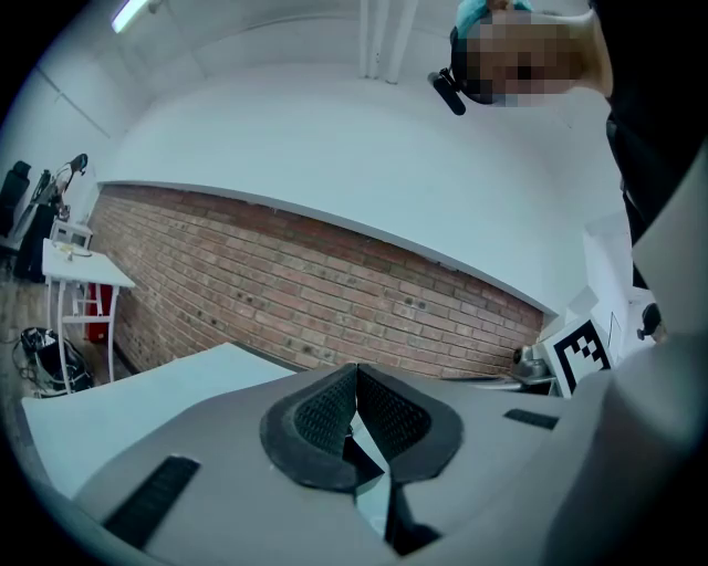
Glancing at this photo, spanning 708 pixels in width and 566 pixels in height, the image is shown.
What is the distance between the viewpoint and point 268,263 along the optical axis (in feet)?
2.387

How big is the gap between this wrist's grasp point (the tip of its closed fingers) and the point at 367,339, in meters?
0.650

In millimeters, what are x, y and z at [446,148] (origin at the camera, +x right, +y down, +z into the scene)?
(507, -751, 716)

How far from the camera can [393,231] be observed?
0.647 m

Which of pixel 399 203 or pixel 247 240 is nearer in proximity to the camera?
pixel 399 203

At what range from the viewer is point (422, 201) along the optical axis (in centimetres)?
67.0

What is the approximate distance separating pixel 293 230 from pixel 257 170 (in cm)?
34.5

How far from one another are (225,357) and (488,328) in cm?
126.3

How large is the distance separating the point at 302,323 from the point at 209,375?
1.348 feet

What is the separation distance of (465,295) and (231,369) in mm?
1075

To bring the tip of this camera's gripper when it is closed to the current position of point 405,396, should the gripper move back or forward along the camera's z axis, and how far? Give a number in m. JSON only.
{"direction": "back", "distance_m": 0.043}

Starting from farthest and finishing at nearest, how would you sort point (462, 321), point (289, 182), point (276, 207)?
1. point (462, 321)
2. point (276, 207)
3. point (289, 182)

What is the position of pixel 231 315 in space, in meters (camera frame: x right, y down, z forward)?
(-0.591, 0.158, 0.684)

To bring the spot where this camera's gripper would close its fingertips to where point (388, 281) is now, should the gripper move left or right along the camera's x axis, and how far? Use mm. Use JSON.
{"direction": "right", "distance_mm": 146}

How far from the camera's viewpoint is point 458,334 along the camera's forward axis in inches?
29.91

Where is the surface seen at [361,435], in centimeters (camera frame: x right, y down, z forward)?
(1.6, 43.0, 37.3)

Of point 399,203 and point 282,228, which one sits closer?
point 399,203

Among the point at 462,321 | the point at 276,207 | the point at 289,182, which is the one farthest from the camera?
the point at 462,321

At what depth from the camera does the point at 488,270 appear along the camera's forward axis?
66.7cm

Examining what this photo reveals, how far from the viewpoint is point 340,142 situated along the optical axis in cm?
67.4

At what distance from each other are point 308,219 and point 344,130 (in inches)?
20.22

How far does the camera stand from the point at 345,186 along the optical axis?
651 mm

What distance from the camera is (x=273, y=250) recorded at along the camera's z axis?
736mm

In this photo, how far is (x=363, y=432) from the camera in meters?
0.384

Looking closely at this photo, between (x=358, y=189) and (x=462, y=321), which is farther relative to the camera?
(x=462, y=321)

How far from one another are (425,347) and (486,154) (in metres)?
1.237

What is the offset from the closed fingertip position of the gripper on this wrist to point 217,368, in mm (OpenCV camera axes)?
(-458, 228, 306)
